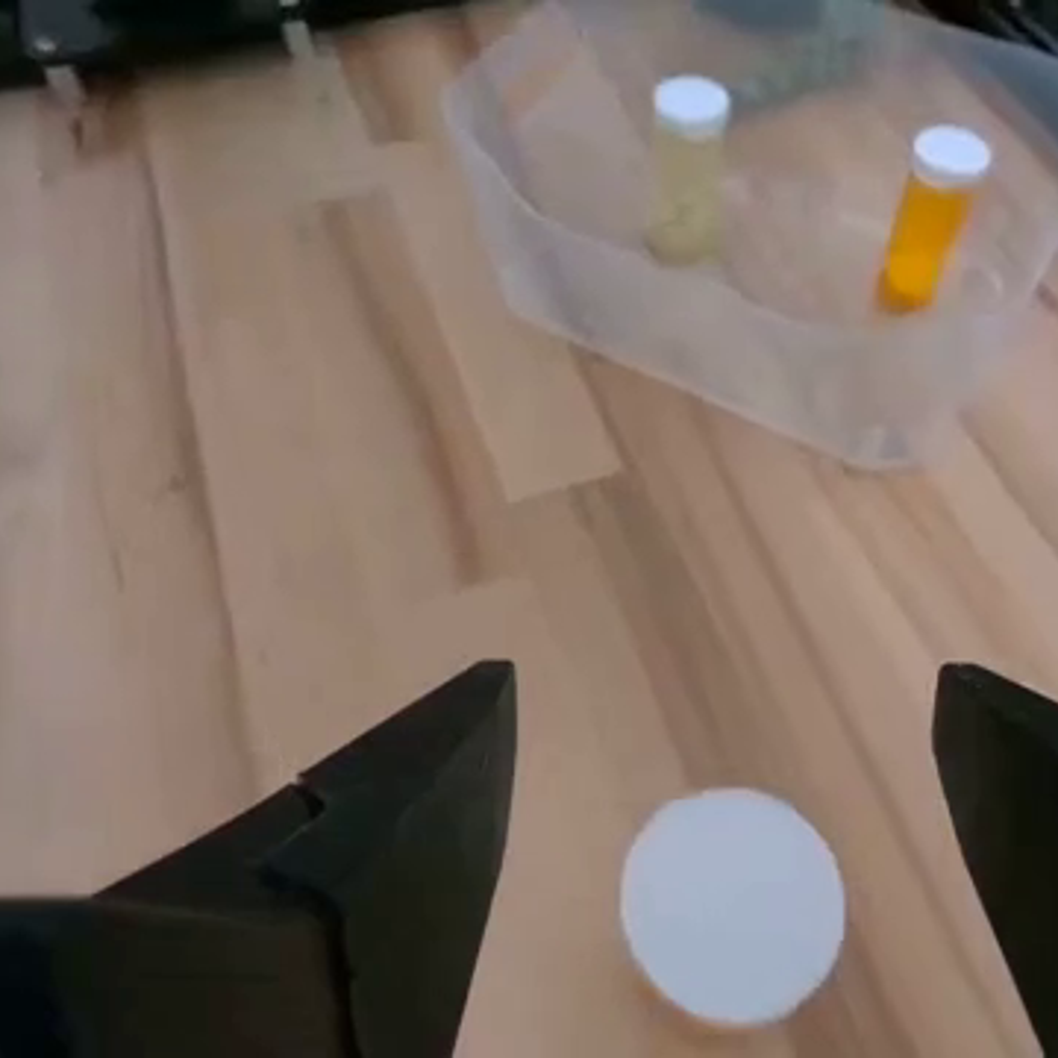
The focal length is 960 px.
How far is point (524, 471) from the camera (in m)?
0.326
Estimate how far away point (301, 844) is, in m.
0.064
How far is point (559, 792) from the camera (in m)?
0.266
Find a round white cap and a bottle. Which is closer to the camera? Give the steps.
Round white cap: pixel (730, 871), depth ~ 19.2 cm
Bottle: pixel (953, 157), depth ~ 31.8 cm
Compare the depths: 19.2 < 31.8
Closer: round white cap
